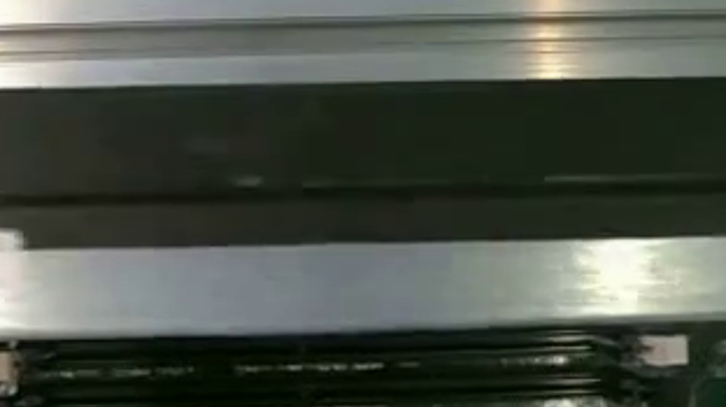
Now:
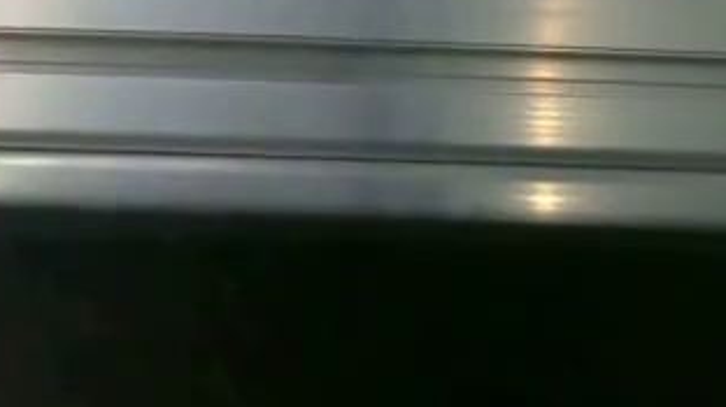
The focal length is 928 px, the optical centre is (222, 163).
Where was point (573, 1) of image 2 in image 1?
out of view
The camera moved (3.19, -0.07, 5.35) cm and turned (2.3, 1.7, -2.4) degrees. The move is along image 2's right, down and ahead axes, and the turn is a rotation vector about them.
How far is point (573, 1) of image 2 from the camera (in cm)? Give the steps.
Same point in image 1: out of view, so can't triangulate
Depth ≈ 20.3 cm
